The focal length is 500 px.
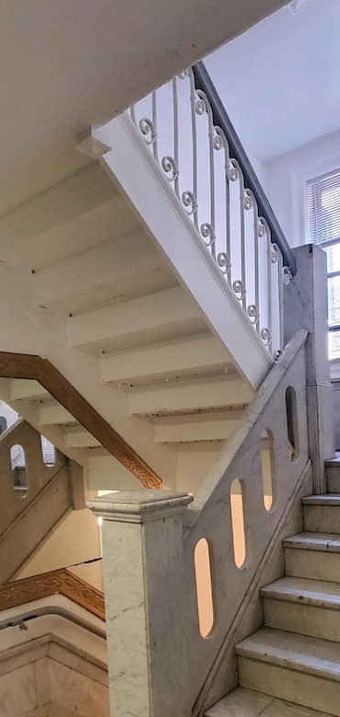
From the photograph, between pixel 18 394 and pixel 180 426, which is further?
pixel 180 426

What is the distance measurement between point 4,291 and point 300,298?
153cm

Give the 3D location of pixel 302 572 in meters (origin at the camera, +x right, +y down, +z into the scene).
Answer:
(0.61, 0.98, 2.12)

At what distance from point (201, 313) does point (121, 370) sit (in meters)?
0.82

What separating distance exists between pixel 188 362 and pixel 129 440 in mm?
851

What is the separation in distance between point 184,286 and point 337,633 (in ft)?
5.06

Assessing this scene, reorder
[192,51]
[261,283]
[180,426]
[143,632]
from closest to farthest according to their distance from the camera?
[143,632] < [192,51] < [261,283] < [180,426]

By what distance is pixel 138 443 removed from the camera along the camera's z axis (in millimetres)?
3229

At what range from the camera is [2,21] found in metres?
1.49

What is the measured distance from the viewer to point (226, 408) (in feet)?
9.93

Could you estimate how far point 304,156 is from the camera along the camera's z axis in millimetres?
4668

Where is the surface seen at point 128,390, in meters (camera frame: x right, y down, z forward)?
(-0.26, 0.22, 3.15)

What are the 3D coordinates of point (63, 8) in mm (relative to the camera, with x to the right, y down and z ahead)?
(-259, -842, 1467)

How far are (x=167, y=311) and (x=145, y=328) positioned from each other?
0.15 m

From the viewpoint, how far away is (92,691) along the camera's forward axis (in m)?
2.72

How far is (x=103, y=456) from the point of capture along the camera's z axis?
132 inches

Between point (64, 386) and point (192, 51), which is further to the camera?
point (64, 386)

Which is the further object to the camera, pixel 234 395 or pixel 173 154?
pixel 234 395

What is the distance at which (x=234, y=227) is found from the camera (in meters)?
2.53

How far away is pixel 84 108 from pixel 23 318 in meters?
1.22

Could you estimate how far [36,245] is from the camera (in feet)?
8.21

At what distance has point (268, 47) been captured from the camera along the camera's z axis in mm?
4048

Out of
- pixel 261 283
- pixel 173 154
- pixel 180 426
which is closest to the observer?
pixel 173 154
